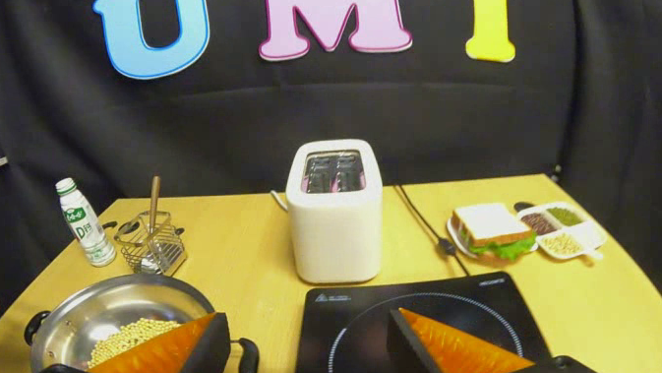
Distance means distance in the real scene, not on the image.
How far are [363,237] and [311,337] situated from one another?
0.163 m

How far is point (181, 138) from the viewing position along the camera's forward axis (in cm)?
77.1

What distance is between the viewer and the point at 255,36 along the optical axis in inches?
25.90

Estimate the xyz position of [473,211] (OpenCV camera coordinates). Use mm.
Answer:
(262, 52, 539)

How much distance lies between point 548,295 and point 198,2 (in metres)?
0.962

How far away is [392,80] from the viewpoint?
2.415 ft

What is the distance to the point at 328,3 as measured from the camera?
0.627m

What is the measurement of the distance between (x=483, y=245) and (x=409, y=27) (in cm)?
58.5

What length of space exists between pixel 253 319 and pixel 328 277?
13.0 cm

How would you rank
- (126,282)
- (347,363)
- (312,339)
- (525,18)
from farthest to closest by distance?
(525,18) → (126,282) → (312,339) → (347,363)

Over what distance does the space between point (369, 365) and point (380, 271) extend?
0.217 m

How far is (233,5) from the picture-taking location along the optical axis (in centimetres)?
61.0

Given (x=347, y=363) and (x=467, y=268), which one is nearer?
(x=347, y=363)

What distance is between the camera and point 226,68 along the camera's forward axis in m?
0.691

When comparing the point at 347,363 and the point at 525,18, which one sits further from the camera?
the point at 525,18

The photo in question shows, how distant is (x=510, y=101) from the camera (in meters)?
0.776

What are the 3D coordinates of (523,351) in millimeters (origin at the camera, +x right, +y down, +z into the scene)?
(211, 200, 249)

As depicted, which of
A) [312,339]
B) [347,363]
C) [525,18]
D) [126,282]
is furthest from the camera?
[525,18]

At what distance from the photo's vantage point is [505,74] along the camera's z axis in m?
0.736

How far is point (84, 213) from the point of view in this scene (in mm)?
453

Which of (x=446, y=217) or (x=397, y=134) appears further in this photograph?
(x=397, y=134)

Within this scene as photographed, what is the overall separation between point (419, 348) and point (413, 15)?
2.588ft

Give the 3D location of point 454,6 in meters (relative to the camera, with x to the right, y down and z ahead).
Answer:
(0.327, -0.512, 0.641)
